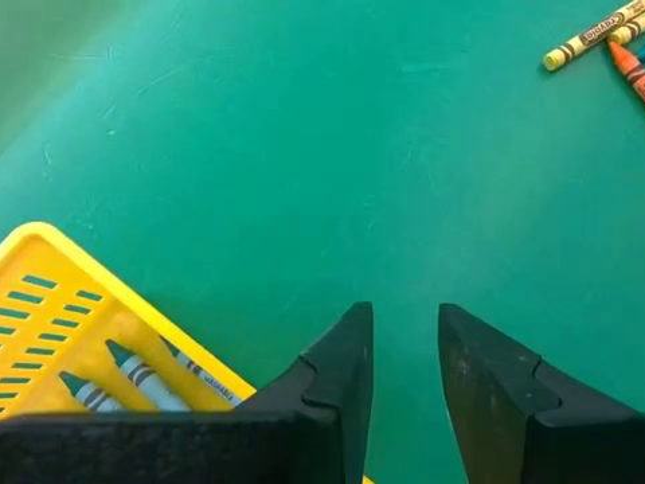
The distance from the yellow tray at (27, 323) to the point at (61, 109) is 0.11 m.
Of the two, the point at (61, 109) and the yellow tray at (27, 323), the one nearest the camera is the yellow tray at (27, 323).
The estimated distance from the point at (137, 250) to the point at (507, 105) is 0.19 m.
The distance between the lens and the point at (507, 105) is 0.21 m.
